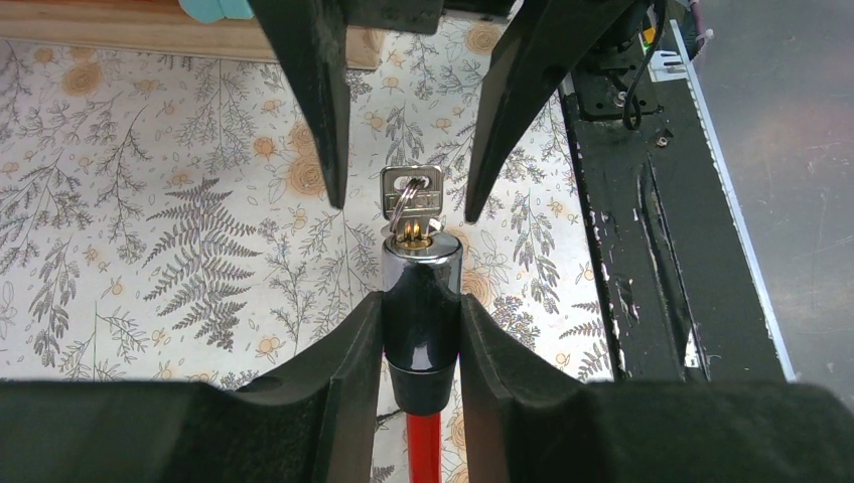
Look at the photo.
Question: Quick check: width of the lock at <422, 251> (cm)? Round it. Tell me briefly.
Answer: Side to side, the width of the lock at <422, 251> is about 2 cm.

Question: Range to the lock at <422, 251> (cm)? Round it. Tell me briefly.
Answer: The lock at <422, 251> has a depth from the camera of 12 cm.

